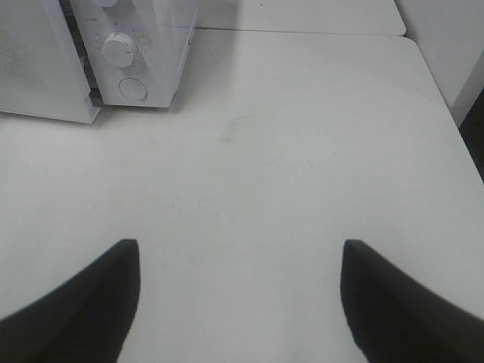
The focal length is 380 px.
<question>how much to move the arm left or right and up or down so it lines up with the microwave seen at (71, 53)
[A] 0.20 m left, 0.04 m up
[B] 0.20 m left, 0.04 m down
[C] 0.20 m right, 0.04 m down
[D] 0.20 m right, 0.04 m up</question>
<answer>[A]</answer>
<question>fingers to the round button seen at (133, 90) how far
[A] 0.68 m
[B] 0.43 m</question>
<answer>[B]</answer>
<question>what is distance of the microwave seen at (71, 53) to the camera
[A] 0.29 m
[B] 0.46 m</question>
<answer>[B]</answer>
